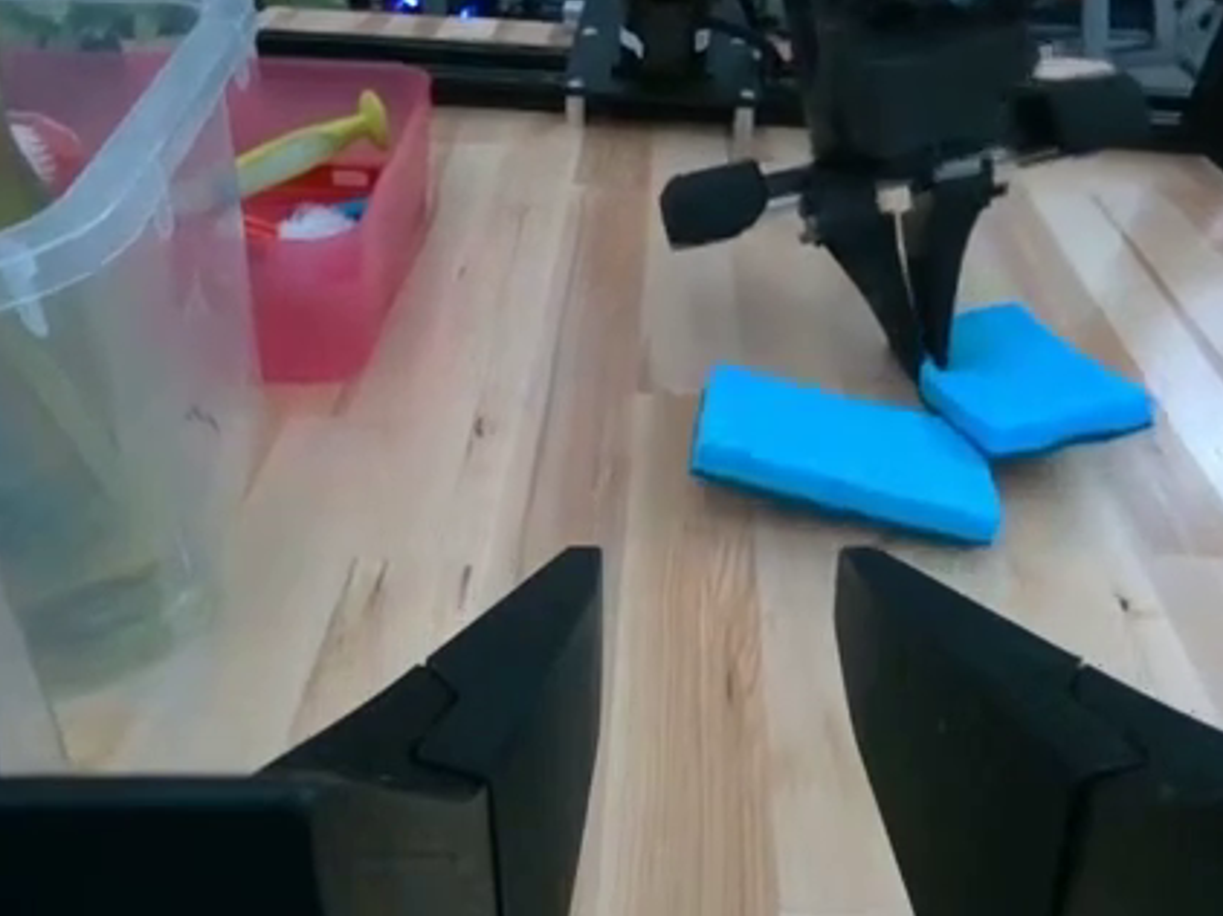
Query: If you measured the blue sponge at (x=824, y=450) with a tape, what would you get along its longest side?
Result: The estimate for the length of the blue sponge at (x=824, y=450) is 10.5 cm.
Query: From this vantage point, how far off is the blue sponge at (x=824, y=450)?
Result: The blue sponge at (x=824, y=450) sits 32.8 cm from the camera.
